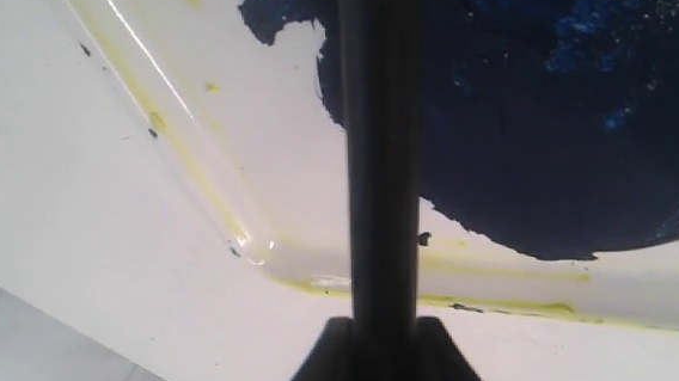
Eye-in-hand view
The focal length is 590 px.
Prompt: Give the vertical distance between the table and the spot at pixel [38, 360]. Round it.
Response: approx. 0.02 meters

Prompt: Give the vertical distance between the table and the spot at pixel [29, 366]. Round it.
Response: approx. 0.03 meters

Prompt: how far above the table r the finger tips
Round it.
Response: approx. 0.08 meters

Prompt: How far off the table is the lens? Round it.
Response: approx. 0.13 meters

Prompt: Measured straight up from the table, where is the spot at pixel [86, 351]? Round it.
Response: approx. 0.00 meters

